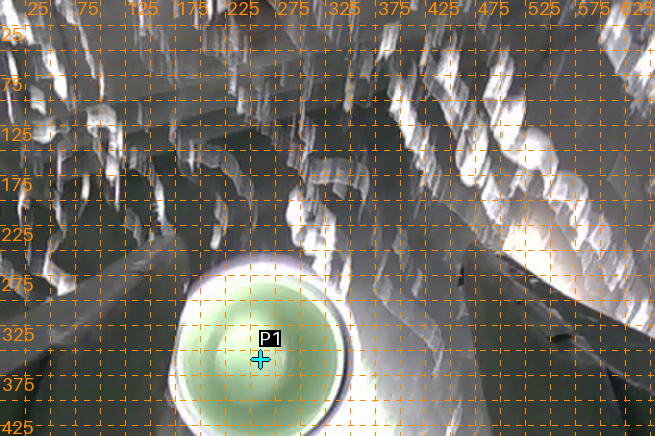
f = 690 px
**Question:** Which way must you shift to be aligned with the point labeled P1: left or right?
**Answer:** left

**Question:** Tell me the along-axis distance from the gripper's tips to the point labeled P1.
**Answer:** 3.2 inches

